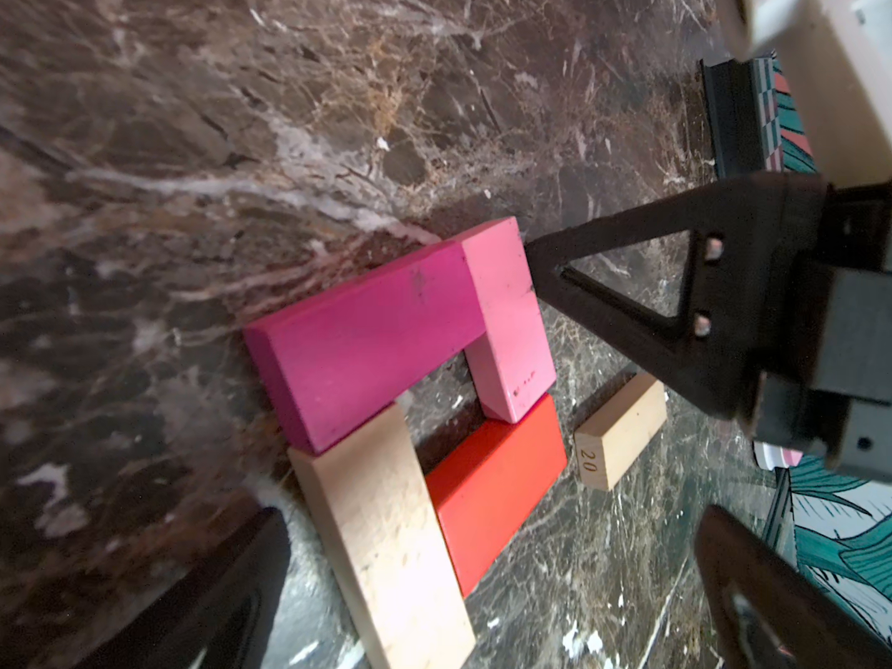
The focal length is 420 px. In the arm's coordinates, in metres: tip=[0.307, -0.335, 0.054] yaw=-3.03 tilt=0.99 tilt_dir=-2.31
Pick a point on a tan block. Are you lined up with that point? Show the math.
Tan block: at (361, 481)
Spot straight below the gripper: (419, 502)
Error right in the picture: about -0.017 m
Error up in the picture: about 0.009 m
Picture right, in the arm's axes = (cos(yaw), sin(yaw)) = (cos(-3.03), sin(-3.03)) = (-0.994, -0.111)
Picture up, in the arm's axes = (-sin(yaw), cos(yaw)) = (0.111, -0.994)
Move = error right * picture right + error up * picture up = -0.017 * (-0.994, -0.111) + 0.009 * (0.111, -0.994) = (0.018, -0.007) m
Target = tip + move = (0.307, -0.335) + (0.018, -0.007) = (0.325, -0.342) m
Length of the move = sqrt(0.018^2 + (-0.007)^2) = 0.019 m
Lined up (within 0.02 m)? 0.019 < 0.02, so yes
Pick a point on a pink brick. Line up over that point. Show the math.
Pink brick: at (345, 349)
Spot straight below the gripper: (419, 502)
Error right in the picture: about -0.024 m
Error up in the picture: about 0.038 m
Picture right, in the arm's axes = (cos(yaw), sin(yaw)) = (cos(-3.03), sin(-3.03)) = (-0.994, -0.111)
Picture up, in the arm's axes = (-sin(yaw), cos(yaw)) = (0.111, -0.994)
Move = error right * picture right + error up * picture up = -0.024 * (-0.994, -0.111) + 0.038 * (0.111, -0.994) = (0.028, -0.035) m
Target = tip + move = (0.307, -0.335) + (0.028, -0.035) = (0.335, -0.370) m
Length of the move = sqrt(0.028^2 + (-0.035)^2) = 0.045 m
Lined up already (within 0.02 m)? 0.045 >= 0.02, so no
